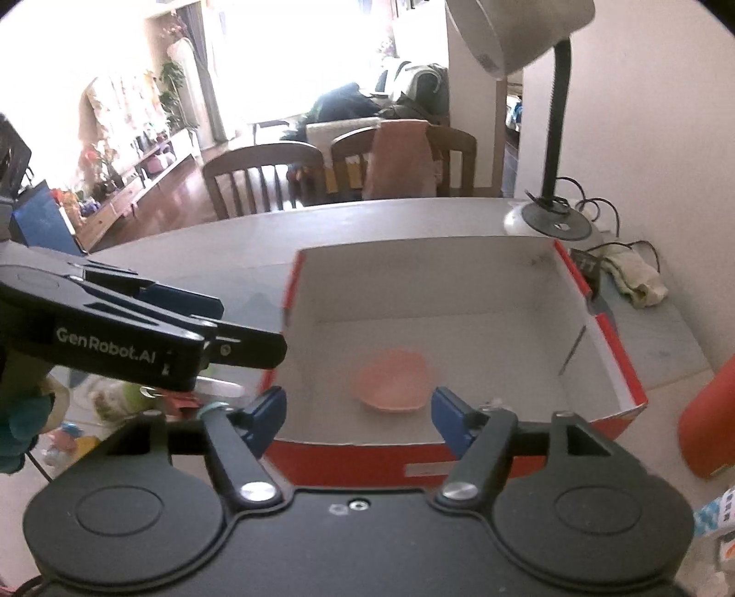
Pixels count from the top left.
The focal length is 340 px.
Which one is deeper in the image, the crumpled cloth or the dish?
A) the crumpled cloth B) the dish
A
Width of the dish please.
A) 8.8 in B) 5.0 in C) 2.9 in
C
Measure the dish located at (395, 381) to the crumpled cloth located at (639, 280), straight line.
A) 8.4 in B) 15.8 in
B
